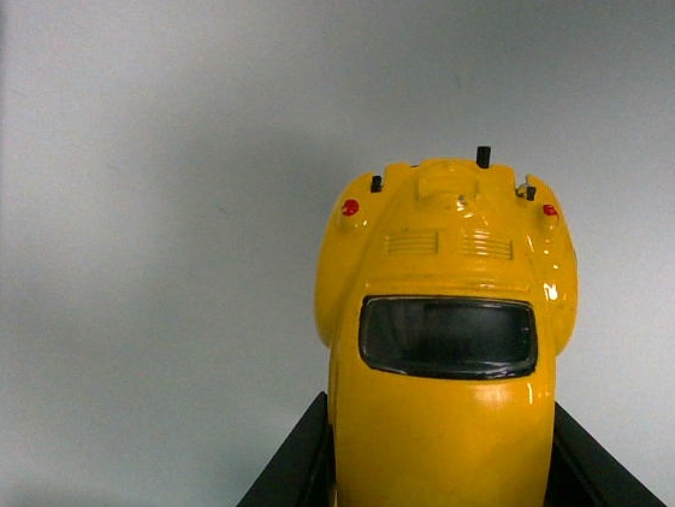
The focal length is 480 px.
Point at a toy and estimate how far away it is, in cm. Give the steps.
Location: (448, 282)
Edge pixels: (330, 362), (555, 362)
Size in pixels = 555 − 330 = 225 px
Physical size ≈ 3.6 cm
Depth = focal length × physical size ÷ size in pixels = 480 × 3.6 ÷ 225 = 7.7 cm
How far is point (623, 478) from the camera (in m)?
0.070
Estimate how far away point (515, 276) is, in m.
0.076
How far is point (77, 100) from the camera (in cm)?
19.4
